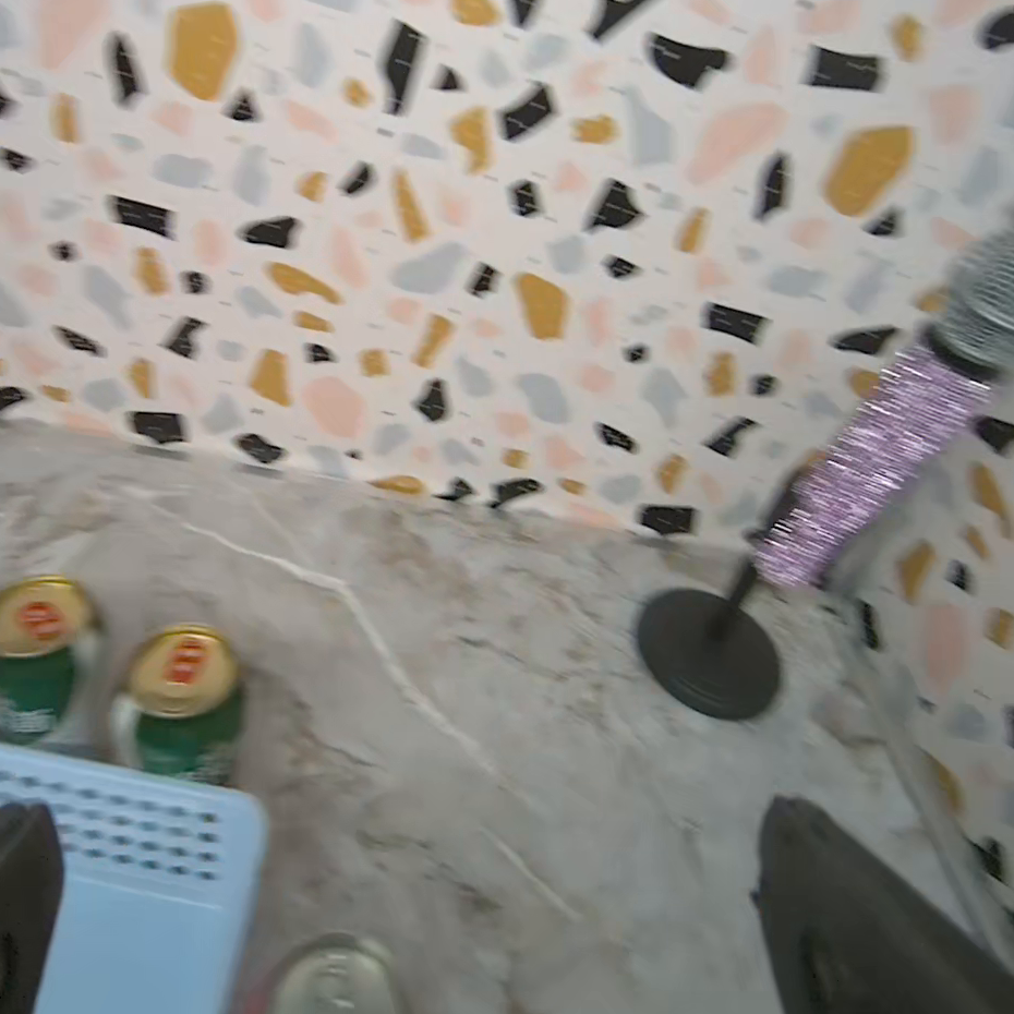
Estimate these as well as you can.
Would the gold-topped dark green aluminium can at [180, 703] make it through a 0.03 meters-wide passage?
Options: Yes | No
No
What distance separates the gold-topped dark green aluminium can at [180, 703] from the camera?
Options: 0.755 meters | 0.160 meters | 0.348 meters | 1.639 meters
0.348 meters
